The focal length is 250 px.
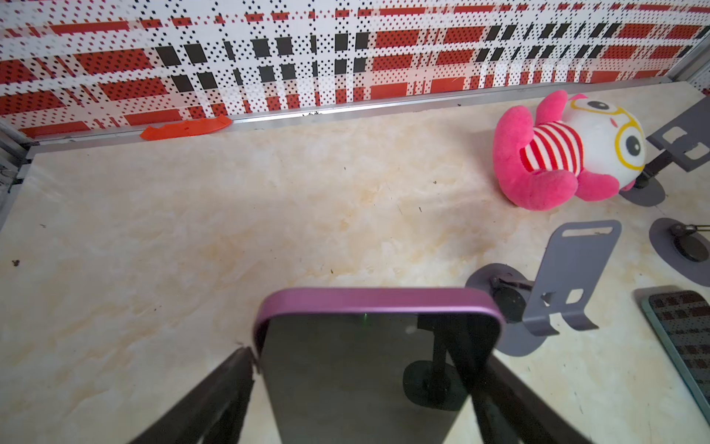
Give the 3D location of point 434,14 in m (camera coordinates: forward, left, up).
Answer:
(0.359, -0.106, 0.276)

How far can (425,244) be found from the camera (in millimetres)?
284

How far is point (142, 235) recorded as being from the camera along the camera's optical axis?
0.854 ft

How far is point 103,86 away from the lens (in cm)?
30.8

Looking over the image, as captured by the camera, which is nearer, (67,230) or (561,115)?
(67,230)

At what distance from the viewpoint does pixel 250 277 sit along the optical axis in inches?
9.82

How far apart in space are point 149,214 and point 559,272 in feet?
1.276

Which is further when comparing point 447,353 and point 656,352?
point 656,352

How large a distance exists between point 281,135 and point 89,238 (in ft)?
0.751

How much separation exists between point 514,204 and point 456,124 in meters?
0.145

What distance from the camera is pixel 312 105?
0.415 metres

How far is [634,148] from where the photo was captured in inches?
11.16

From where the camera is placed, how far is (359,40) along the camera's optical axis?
359 mm

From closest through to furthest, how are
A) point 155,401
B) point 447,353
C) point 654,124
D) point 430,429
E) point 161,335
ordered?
1. point 447,353
2. point 430,429
3. point 155,401
4. point 161,335
5. point 654,124

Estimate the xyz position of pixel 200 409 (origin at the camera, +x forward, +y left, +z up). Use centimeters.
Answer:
(6.7, 4.3, -4.8)

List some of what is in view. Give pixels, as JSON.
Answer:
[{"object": "phone", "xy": [369, 365]}]

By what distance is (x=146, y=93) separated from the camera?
1.086 ft

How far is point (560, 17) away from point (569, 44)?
0.071 metres
